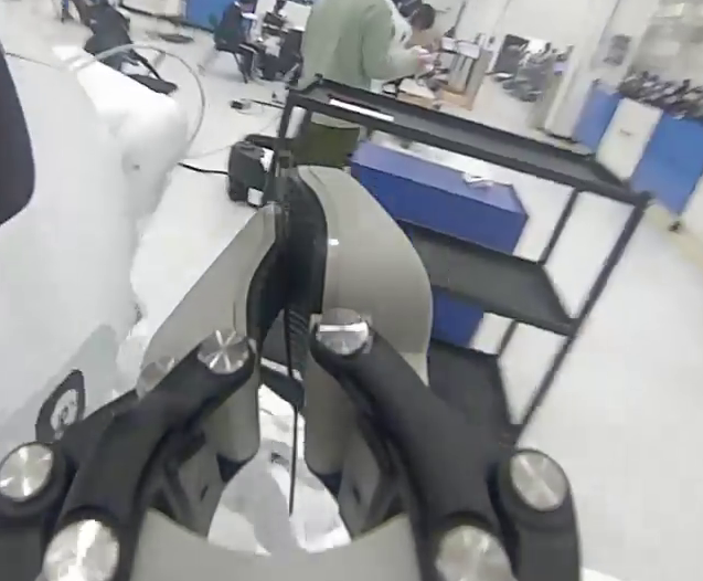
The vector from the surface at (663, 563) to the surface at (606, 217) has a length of 3911 millimeters.
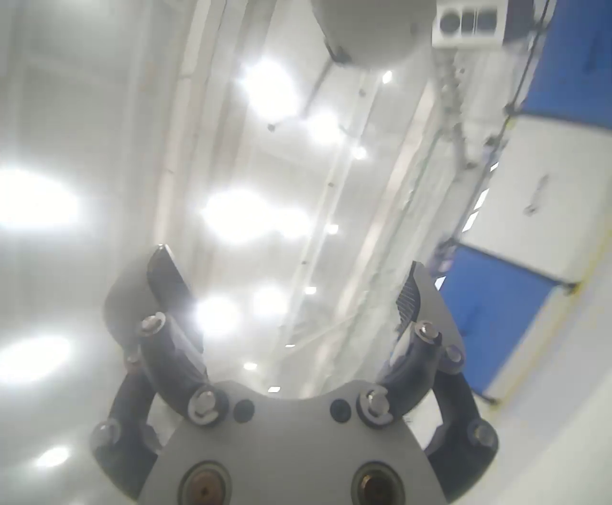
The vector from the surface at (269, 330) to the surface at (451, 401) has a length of 4944 millimeters.
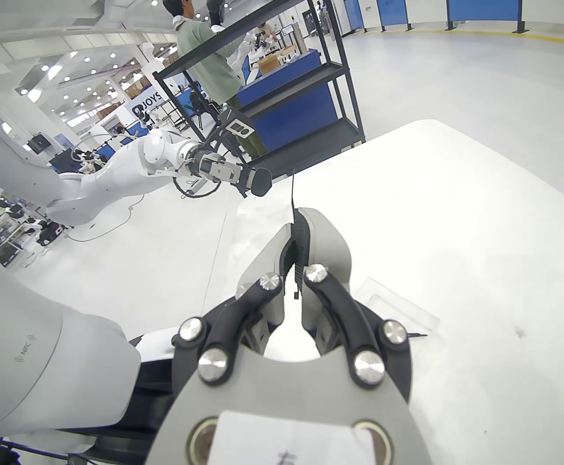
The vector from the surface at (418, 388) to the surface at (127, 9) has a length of 6939 millimeters.
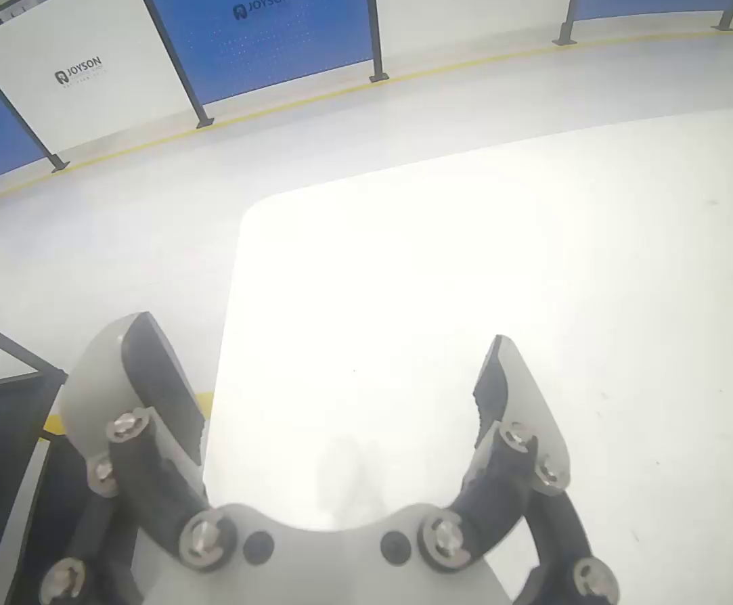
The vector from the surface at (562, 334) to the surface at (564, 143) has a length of 297 millimeters.
